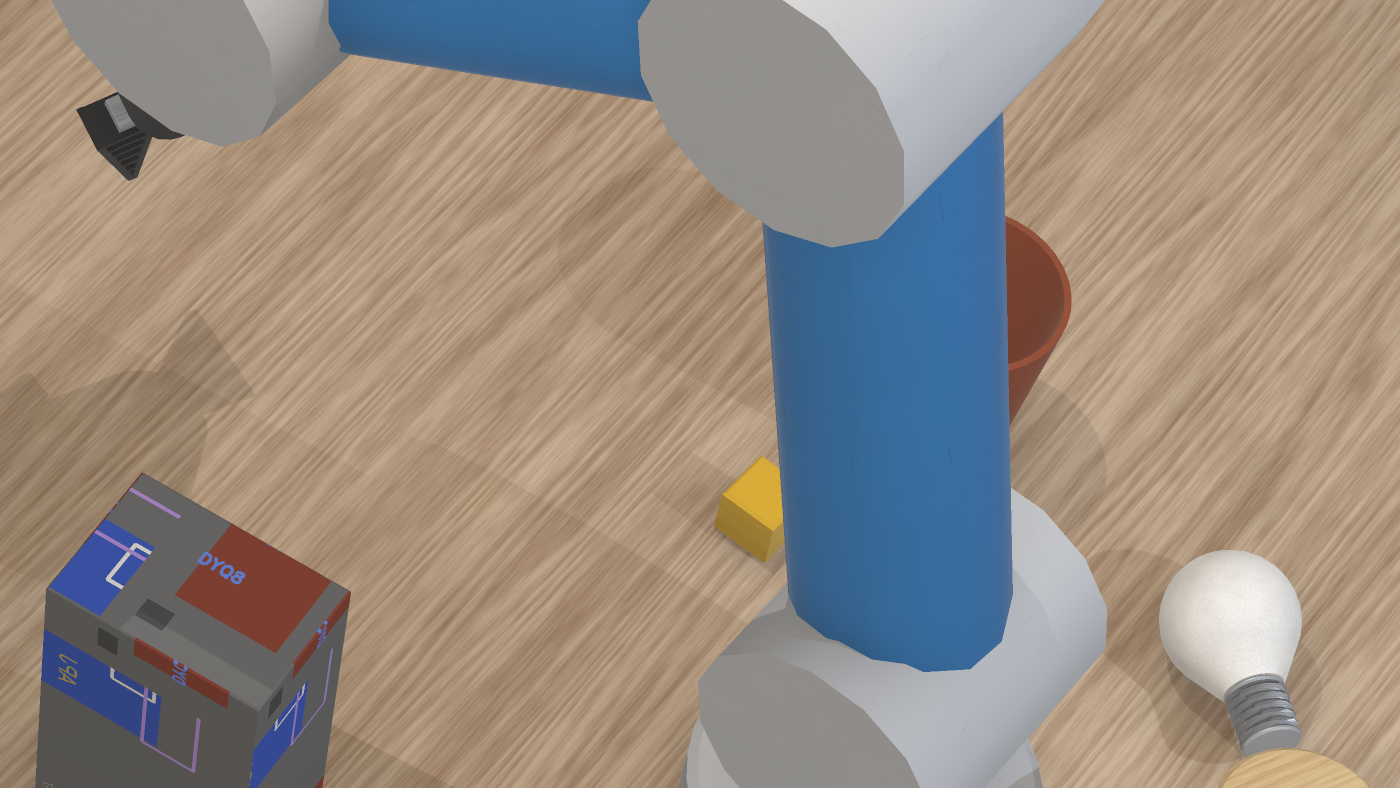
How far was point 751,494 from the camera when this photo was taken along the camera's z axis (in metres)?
2.044

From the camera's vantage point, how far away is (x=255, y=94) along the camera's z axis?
1.694m

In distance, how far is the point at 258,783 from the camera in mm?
1839

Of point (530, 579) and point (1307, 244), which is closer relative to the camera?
point (530, 579)

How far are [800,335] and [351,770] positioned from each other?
0.347 meters

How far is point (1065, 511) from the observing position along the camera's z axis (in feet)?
6.868

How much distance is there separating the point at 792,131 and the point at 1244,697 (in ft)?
1.572

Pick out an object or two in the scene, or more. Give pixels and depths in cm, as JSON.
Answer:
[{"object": "bulb", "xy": [1237, 641], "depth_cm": 200.8}]

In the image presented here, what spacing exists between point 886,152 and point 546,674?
47.3 cm

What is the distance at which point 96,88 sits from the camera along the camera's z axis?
7.062ft

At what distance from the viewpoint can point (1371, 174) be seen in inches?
87.51

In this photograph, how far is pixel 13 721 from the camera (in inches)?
77.37

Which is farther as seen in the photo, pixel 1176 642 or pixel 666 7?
pixel 1176 642

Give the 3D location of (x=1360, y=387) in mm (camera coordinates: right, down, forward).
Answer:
(286, -3, 2153)

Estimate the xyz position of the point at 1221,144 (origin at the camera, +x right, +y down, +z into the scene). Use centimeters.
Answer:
(23.3, -11.1, 222.1)

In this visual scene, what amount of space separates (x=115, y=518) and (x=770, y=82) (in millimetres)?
351

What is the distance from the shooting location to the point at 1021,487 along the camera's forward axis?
209.7 centimetres

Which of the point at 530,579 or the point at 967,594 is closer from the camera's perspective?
the point at 967,594
